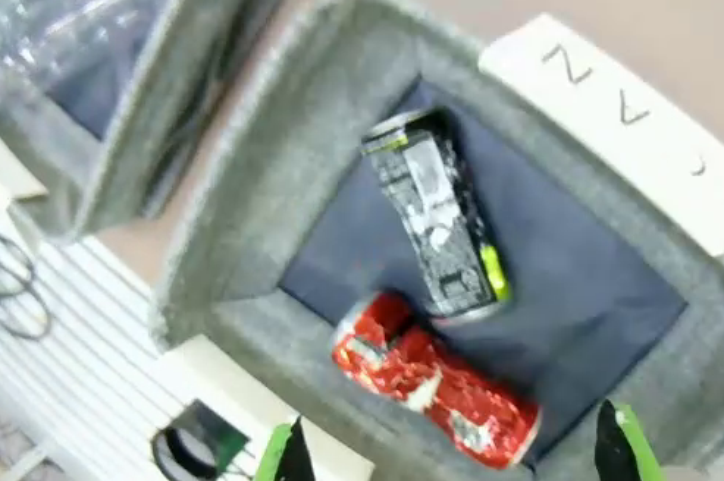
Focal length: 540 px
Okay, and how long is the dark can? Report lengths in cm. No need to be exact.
11 cm
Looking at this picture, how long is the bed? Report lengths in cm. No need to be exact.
I can't answer that: there isn't a bed in the photo.
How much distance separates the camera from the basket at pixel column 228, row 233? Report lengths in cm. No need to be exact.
30 cm
